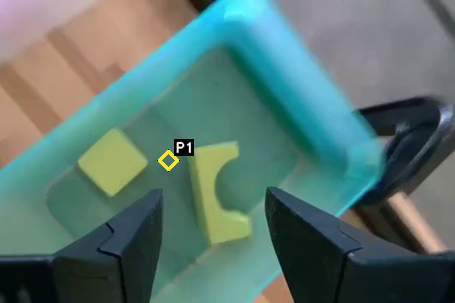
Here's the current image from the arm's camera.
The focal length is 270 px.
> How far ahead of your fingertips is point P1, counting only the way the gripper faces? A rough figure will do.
9 cm
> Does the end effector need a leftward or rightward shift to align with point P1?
left
